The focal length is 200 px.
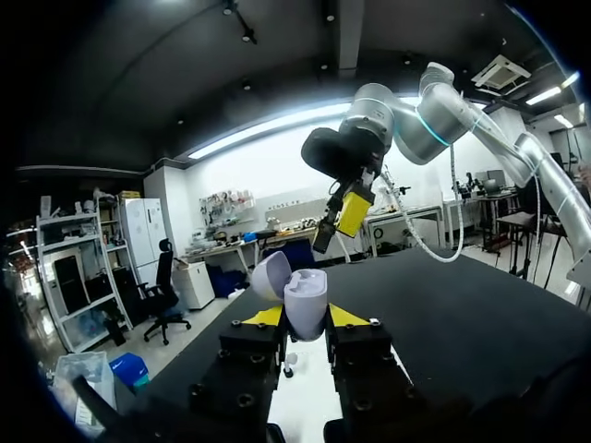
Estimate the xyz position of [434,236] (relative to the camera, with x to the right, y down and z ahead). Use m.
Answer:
(1.927, 0.069, 2.557)

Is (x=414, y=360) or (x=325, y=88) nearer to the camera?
(x=414, y=360)

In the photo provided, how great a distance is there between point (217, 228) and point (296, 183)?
1.66 meters

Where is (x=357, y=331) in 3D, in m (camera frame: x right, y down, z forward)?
(0.021, 0.042, 0.073)

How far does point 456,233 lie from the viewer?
9.292 feet

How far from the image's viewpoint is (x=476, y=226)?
2661 mm

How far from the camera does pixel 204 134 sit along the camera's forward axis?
9.243 feet

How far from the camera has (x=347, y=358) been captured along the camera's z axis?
64 mm

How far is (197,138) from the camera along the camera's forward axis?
284.1cm

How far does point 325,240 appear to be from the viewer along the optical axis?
0.28m

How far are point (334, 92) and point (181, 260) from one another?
3.39 meters

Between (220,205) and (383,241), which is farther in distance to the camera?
(220,205)

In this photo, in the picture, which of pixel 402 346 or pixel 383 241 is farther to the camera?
pixel 383 241

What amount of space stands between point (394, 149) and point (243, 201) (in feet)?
8.82

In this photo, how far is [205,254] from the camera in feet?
8.93

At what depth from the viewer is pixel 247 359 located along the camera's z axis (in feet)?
0.21

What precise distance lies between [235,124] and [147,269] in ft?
9.07

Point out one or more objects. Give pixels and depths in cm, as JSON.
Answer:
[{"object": "case", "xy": [307, 303], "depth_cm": 9.1}]
